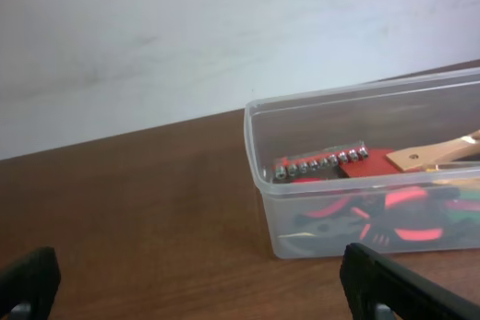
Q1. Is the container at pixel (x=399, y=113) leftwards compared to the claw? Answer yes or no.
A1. no

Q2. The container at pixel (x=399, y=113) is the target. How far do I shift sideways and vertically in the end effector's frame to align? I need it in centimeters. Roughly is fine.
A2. It's 25 cm right and 5 cm down in the gripper's frame.

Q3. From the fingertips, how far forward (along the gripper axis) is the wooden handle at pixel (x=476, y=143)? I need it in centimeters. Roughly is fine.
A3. Close to 25 cm.

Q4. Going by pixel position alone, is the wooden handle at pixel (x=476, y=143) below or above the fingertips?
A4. In the photo, the wooden handle at pixel (x=476, y=143) is above the fingertips.

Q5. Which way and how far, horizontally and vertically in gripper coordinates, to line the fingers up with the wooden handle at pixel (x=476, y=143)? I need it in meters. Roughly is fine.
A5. Go 0.32 m right and 0.07 m down.

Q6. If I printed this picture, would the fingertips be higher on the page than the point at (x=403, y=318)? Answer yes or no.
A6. Yes.

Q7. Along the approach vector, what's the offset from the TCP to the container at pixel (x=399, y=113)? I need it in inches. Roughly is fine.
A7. Roughly 11 in ahead of the tips.

